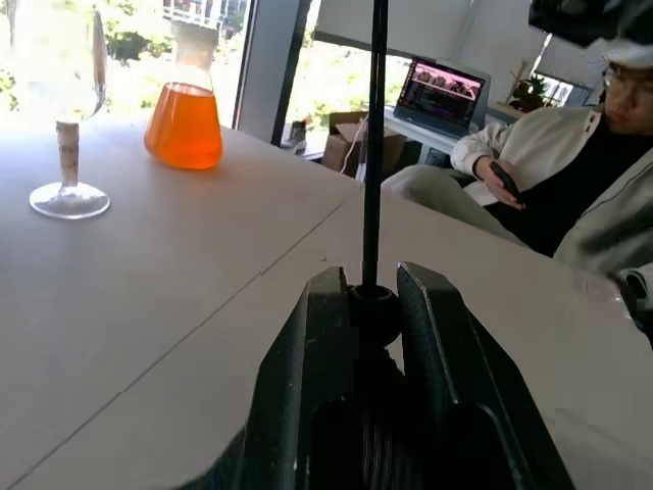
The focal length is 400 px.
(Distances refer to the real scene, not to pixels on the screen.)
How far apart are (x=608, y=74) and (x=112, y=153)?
1.014m

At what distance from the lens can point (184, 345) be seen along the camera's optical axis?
0.860ft

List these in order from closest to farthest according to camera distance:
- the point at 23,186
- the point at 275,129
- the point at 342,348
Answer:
the point at 342,348 < the point at 23,186 < the point at 275,129

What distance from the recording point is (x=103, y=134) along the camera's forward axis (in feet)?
1.753

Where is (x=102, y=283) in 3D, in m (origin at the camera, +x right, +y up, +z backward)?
(-0.166, -0.029, -0.294)

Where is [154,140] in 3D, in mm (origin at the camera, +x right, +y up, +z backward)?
(-205, 123, -475)

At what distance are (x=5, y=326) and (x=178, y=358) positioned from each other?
10.4cm

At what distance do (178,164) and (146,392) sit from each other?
12.78 inches

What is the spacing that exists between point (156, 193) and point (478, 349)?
1.421ft

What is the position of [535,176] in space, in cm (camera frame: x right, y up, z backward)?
(48.0, 15.8, -93.4)

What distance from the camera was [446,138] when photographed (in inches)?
46.56

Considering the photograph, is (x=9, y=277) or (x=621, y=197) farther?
(x=621, y=197)

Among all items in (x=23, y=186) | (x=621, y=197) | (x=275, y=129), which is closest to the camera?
(x=23, y=186)

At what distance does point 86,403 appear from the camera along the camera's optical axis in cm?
21.1

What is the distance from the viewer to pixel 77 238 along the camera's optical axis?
0.333m

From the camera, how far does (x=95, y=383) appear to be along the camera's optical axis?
22.3 centimetres

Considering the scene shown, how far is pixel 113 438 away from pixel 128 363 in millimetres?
49

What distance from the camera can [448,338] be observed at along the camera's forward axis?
0.219 ft

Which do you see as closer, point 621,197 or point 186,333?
point 186,333

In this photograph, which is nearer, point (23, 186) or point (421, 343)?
point (421, 343)

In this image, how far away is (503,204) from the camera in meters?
0.951

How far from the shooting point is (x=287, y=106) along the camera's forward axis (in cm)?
122.1

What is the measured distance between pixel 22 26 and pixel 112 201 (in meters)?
0.164
